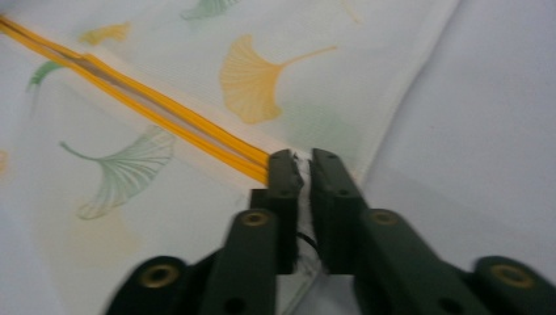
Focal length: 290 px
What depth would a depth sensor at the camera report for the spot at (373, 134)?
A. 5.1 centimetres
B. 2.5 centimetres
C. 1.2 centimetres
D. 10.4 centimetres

D.

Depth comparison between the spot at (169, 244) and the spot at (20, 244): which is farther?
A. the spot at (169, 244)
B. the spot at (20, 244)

B.

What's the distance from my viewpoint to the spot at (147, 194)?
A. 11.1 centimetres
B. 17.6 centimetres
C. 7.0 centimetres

A.

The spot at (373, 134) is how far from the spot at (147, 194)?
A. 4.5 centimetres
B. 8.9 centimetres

B.

